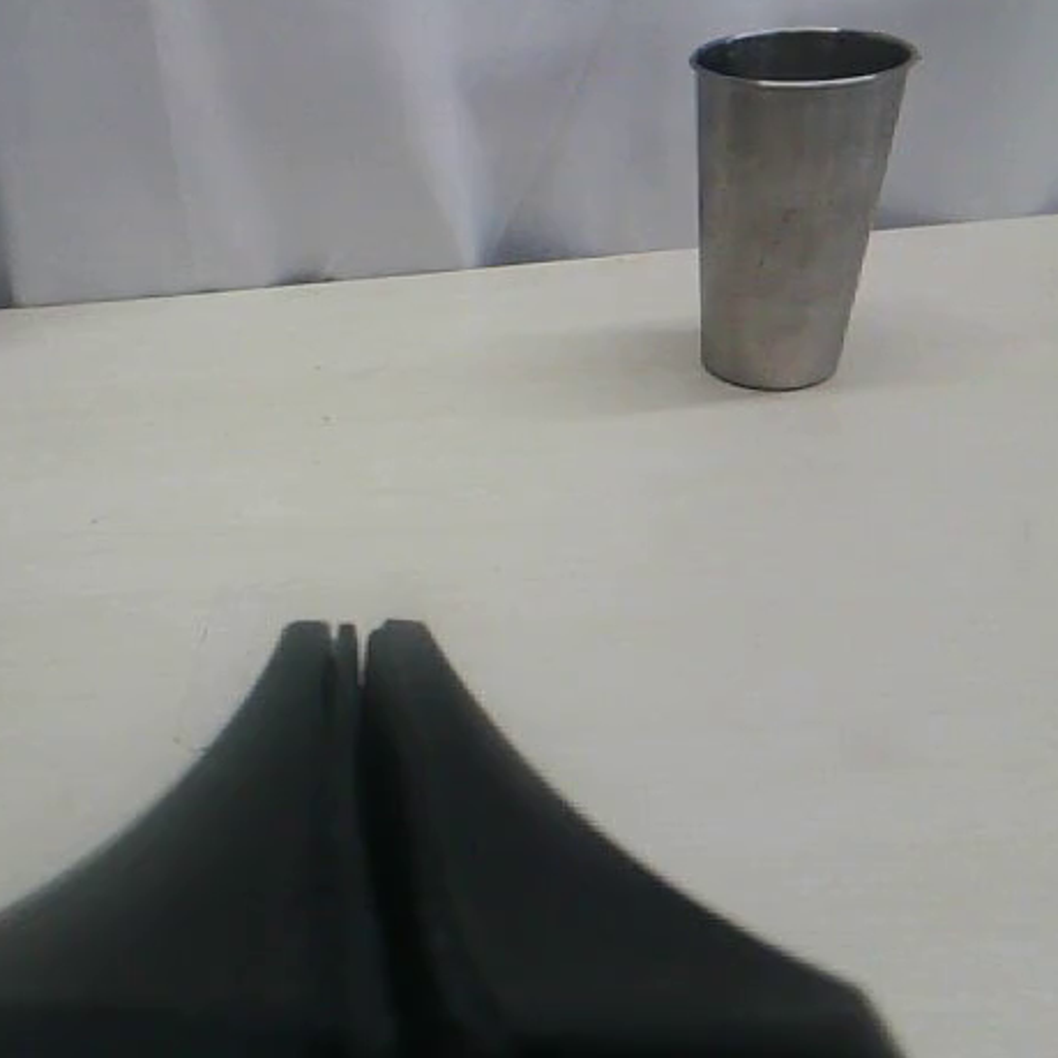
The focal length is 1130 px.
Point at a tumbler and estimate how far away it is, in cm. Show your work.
Position in the image: (791, 206)
Opposite edges: (804, 28), (804, 388)
Size in pixels = 388 - 28 = 360 px
True size ≈ 16.4 cm
Depth = focal length * true size / size in pixels = 1130 * 16.4 / 360 = 51.5 cm
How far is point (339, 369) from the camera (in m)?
0.589
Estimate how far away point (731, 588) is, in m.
0.411
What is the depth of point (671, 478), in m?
0.475
